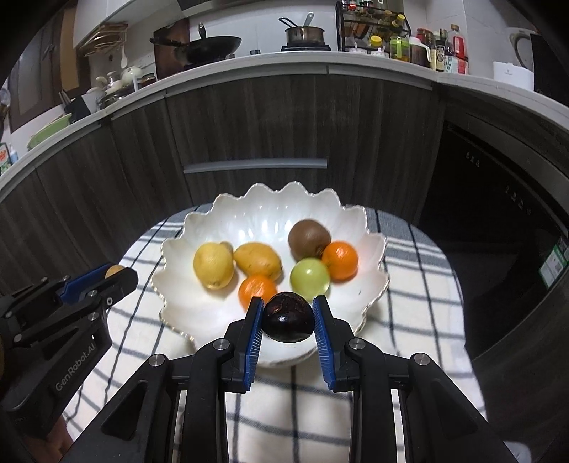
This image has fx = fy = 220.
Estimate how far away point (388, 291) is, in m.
0.271
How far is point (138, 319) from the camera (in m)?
0.253
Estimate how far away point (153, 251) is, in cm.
36.1
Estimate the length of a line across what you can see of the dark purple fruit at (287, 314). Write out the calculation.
True span ≈ 2.7 cm
Edges: (287, 291), (287, 343)
Span in the image = 343 − 291 = 52 px
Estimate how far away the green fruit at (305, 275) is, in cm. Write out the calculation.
True span ≈ 4.8 cm
Edges: (293, 267), (327, 290)
Span in the image = √((327 − 293)² + (290 − 267)²) = 41 px
Depth = focal length × true span ÷ span in the image = 220 × 4.8 ÷ 41 = 25.8 cm
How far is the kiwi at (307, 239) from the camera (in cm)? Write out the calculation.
True span ≈ 5.8 cm
Edges: (288, 242), (330, 236)
Span in the image = √((330 − 288)² + (242 − 236)²) = 42 px
Depth = focal length × true span ÷ span in the image = 220 × 5.8 ÷ 42 = 30.4 cm
